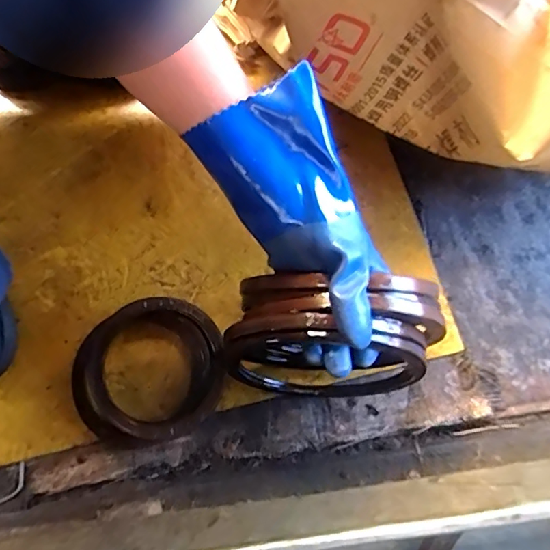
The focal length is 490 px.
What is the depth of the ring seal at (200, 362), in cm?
54.0
